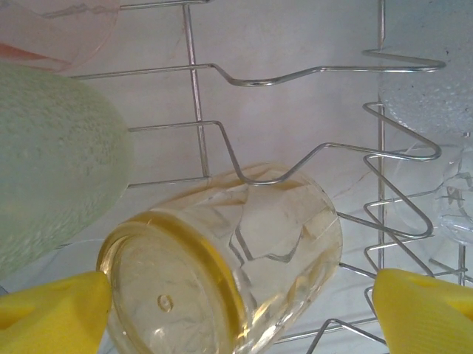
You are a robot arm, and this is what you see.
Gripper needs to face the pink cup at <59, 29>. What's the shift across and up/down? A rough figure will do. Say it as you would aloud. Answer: ten centimetres to the left, eight centimetres up
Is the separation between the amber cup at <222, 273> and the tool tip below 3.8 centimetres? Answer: yes
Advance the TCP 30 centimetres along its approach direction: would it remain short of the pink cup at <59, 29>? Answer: no
